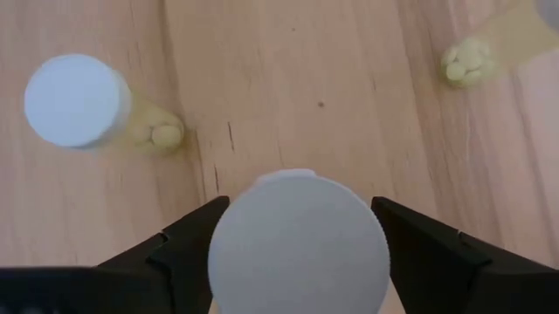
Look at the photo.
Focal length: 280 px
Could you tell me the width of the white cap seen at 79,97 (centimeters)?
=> The physical width of the white cap seen at 79,97 comes out to 2.8 cm.
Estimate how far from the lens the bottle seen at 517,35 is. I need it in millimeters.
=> The camera is separated from the bottle seen at 517,35 by 97 mm.
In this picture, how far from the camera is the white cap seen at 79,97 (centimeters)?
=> From the viewpoint of this photo, the white cap seen at 79,97 is 7.7 cm away.
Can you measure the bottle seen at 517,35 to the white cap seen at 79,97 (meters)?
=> Measured point to point, the bottle seen at 517,35 and the white cap seen at 79,97 are 0.141 m apart.
